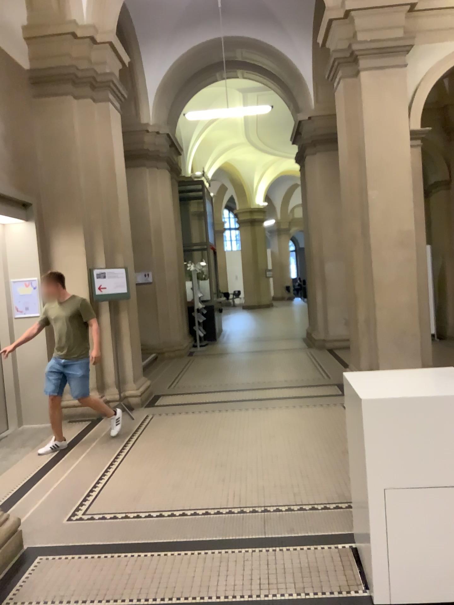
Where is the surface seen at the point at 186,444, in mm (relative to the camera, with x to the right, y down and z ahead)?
(-389, 1359, 4797)

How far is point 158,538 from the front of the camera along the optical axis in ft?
10.2

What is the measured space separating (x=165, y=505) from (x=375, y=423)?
1.91m

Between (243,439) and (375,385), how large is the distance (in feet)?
8.51

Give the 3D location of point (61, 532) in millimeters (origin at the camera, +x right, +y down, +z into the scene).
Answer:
(-1081, 1501, 3291)

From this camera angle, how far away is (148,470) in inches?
167

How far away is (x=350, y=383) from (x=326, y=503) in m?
1.24

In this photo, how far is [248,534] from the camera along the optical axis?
10.1 ft

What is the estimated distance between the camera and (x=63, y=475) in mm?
4242

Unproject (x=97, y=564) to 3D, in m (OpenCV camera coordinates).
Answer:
(-0.74, 1.50, 2.88)

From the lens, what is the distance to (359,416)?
7.70ft

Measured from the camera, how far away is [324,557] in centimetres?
277

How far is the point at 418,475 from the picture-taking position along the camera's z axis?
2.30m

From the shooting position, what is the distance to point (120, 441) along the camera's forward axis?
498 cm

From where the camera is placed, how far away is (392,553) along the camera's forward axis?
7.61 feet
